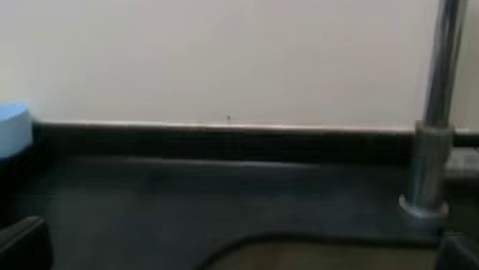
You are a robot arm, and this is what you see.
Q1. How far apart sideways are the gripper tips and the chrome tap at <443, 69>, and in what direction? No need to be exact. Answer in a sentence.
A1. The horizontal offset in the image from the tool tip to the chrome tap at <443, 69> is 7 in right.

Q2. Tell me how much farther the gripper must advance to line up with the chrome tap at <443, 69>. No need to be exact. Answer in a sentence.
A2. Along the gripper's pointing direction, the chrome tap at <443, 69> lies ahead of the fingertips by 11 in.

